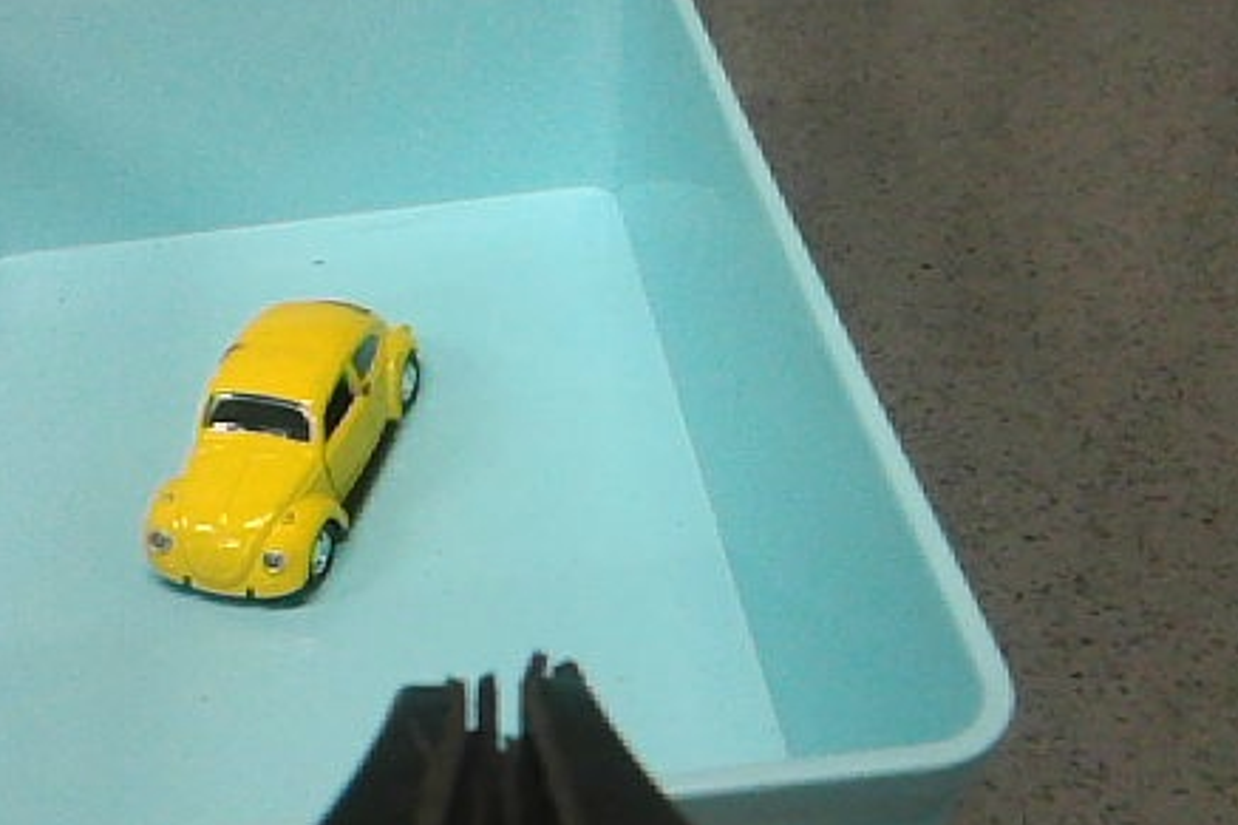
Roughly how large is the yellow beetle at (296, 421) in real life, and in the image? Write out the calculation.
True span ~ 9.0 cm
Edge pixels: (210, 591), (356, 303)
Span in the image = sqrt((356 - 210)**2 + (591 - 303)**2) = 323 px
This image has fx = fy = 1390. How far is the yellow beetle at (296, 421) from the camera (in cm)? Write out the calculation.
Distance = focal length * true span / span in the image = 1390 * 9.0 / 323 = 38.7 cm
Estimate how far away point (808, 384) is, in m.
0.271
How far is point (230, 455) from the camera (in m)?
0.355
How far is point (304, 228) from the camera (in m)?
0.479
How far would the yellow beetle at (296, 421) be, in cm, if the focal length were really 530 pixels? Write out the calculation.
Distance = focal length * true span / span in the image = 530 * 9.0 / 323 = 14.8 cm
